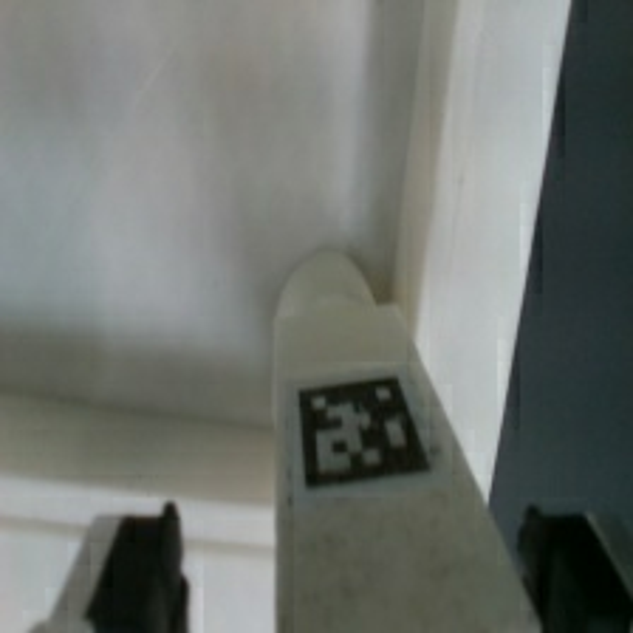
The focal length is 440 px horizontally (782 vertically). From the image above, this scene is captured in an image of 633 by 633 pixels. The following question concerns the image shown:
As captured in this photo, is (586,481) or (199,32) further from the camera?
(586,481)

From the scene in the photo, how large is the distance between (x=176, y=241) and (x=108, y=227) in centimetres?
1.8

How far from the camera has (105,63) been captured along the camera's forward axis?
4.66 inches

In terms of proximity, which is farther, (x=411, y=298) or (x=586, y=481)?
(x=586, y=481)

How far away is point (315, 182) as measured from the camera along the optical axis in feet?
0.425

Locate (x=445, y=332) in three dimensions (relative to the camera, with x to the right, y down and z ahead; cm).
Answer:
(3.2, 0.3, 11.5)

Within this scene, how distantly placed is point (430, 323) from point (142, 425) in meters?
0.085

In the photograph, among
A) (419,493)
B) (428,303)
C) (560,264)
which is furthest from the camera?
(560,264)

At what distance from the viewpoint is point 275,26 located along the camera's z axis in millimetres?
121

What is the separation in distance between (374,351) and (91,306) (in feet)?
0.279

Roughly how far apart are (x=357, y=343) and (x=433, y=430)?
25mm

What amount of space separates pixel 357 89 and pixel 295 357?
0.183 feet

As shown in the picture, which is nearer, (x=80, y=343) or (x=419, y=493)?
(x=419, y=493)

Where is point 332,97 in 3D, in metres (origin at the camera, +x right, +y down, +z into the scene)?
(0.003, -0.034, 0.126)

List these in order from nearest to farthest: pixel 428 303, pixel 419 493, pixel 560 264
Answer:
pixel 419 493 < pixel 428 303 < pixel 560 264

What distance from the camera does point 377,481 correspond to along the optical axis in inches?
2.61

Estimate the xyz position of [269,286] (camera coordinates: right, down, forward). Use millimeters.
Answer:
(-15, -4, 134)

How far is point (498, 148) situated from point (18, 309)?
0.132 m

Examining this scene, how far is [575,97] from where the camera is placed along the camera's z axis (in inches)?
5.40

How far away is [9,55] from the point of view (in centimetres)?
11.5

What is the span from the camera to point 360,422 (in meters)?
0.076

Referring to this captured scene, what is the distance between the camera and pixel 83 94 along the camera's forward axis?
0.119 m

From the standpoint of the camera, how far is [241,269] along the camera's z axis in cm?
13.2
